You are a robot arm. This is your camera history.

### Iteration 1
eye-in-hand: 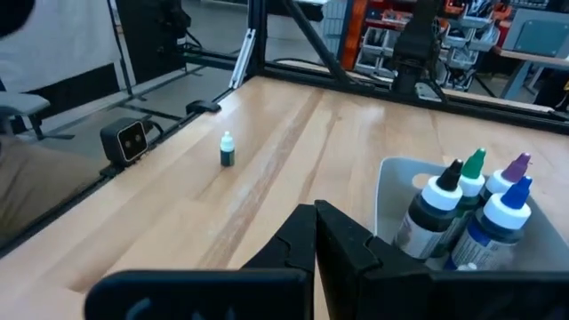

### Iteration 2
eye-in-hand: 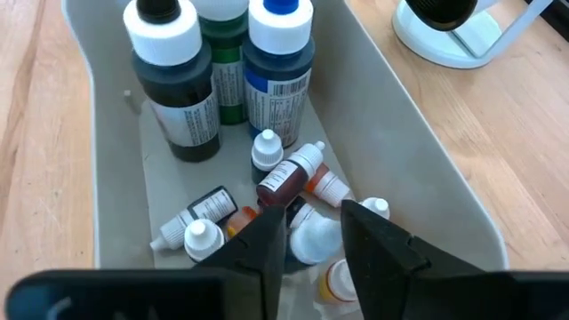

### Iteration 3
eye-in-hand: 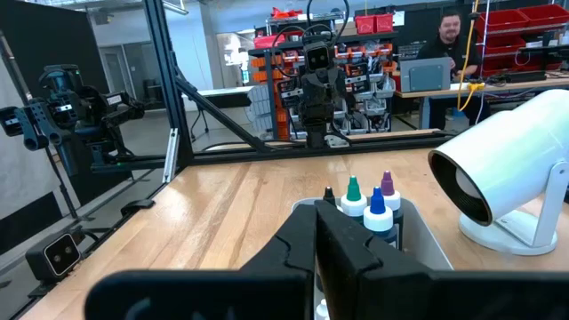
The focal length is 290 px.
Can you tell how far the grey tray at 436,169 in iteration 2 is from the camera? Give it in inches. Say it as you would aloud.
Five inches
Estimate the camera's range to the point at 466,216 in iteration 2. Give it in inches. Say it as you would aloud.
Four inches
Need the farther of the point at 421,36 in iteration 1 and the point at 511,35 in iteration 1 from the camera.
The point at 511,35 in iteration 1
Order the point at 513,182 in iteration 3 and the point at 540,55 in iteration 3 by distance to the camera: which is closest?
The point at 513,182 in iteration 3
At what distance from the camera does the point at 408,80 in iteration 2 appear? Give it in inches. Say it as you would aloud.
Ten inches
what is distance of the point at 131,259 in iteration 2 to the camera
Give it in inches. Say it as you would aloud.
Five inches
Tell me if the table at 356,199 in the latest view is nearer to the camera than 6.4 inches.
No
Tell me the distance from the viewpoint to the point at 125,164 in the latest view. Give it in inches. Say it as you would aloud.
Thirty-two inches
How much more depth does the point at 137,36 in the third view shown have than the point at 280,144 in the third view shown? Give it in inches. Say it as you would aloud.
One hundred thirty-seven inches
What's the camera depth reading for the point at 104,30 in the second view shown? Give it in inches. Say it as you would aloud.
Six inches
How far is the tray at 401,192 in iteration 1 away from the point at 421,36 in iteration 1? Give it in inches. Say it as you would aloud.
Sixteen inches
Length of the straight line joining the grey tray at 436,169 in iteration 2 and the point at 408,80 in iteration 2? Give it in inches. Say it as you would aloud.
Six inches
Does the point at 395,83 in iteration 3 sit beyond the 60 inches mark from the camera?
Yes
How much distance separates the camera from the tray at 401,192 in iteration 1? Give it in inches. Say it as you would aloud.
Twelve inches
